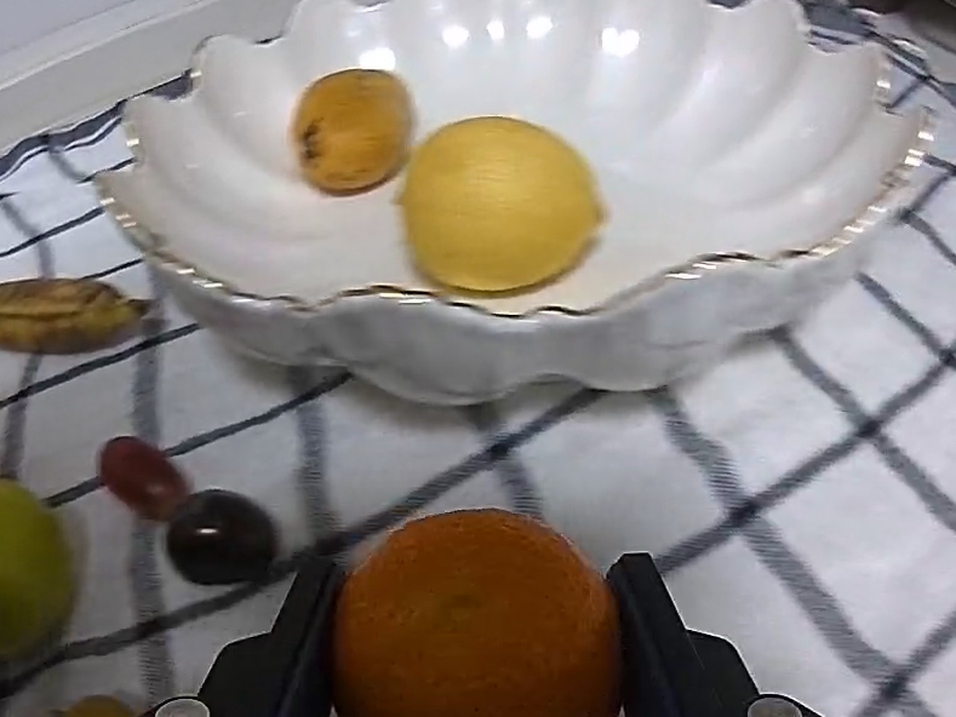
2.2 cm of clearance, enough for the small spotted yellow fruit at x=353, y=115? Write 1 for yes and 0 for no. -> 0
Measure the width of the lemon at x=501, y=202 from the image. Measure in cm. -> The lemon at x=501, y=202: about 5.9 cm.
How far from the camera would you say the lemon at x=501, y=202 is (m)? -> I'd say 0.214 m.
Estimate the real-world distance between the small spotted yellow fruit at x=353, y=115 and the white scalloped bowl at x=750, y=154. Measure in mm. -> Around 162 mm.
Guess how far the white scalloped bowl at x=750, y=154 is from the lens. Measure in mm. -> Looks like 285 mm.
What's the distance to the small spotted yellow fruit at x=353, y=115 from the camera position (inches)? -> It's 11.1 in away.
